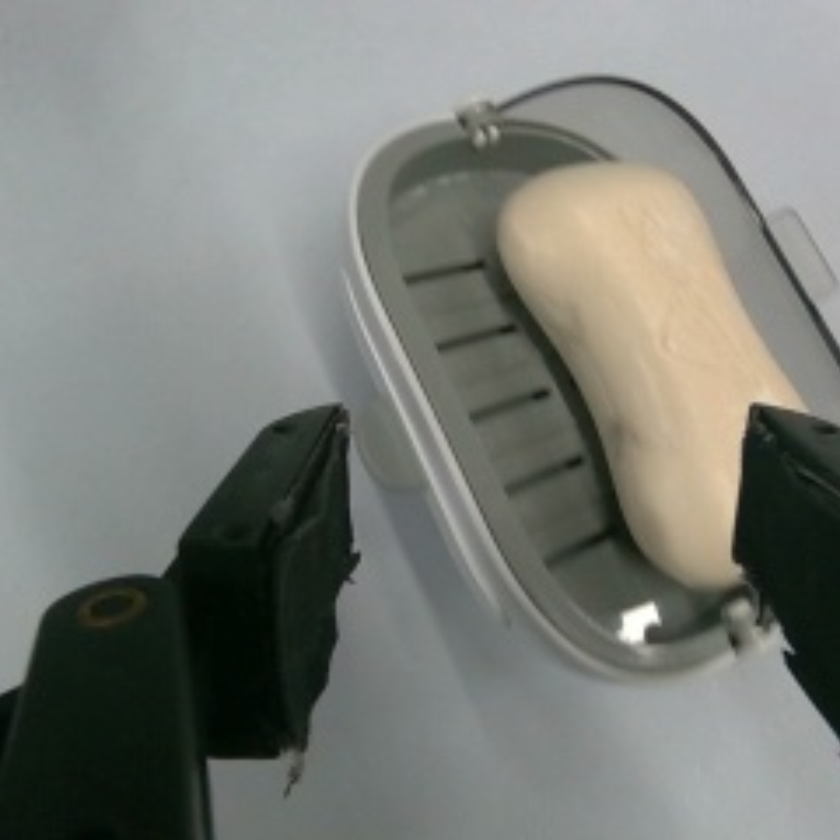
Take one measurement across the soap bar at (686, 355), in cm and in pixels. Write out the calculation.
Real size ≈ 4.4 cm
Edges: (589, 402), (750, 325)
Size in the image = sqrt((750 - 589)^2 + (402 - 325)^2) = 178 px
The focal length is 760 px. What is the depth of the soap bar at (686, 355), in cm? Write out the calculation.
Distance from the camera = focal length * real size / size in the image = 760 * 4.4 / 178 = 18.8 cm
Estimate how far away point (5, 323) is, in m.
0.21
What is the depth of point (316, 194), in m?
0.22
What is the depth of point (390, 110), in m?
0.22
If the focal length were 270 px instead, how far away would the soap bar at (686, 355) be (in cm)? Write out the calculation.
Distance from the camera = focal length * real size / size in the image = 270 * 4.4 / 178 = 6.7 cm
